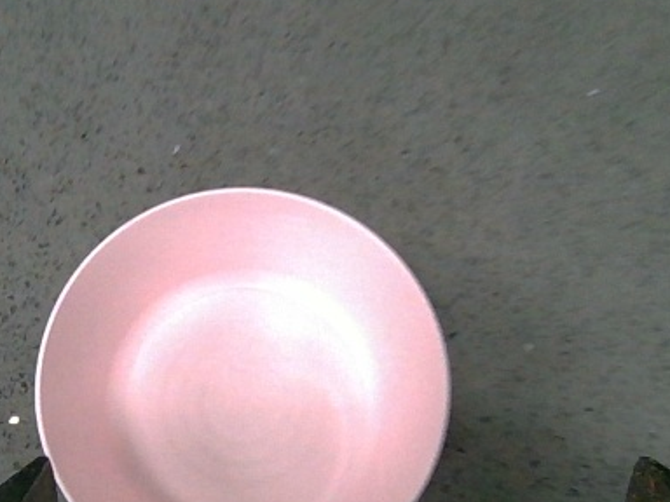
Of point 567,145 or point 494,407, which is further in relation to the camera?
point 567,145

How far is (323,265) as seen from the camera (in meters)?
0.23

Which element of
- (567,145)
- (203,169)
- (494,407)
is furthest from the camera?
(567,145)

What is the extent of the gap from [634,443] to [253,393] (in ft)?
0.44

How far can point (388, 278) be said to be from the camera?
0.22m

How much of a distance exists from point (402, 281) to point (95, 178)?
12.9cm

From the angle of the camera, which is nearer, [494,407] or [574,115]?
[494,407]

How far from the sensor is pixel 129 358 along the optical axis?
9.04 inches

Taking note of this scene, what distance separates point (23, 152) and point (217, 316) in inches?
4.08

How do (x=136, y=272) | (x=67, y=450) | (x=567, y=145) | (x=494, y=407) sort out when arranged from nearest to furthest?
(x=67, y=450), (x=136, y=272), (x=494, y=407), (x=567, y=145)

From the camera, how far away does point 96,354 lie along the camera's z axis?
0.22 m

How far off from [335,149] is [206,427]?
122mm

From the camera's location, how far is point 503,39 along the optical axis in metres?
0.32

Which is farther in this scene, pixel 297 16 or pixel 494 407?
pixel 297 16

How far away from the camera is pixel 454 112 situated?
0.30 metres

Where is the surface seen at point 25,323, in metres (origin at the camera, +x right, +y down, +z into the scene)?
(-0.111, 0.026, 0.239)

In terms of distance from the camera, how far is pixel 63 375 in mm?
202

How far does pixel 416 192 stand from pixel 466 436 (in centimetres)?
9.6

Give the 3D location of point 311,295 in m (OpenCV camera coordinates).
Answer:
(-0.009, 0.016, 0.243)

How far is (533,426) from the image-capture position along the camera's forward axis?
0.808 ft

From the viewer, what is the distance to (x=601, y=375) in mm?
257

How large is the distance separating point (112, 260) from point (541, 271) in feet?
0.52

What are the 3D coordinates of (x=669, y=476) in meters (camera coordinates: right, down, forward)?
(0.045, 0.030, 0.095)
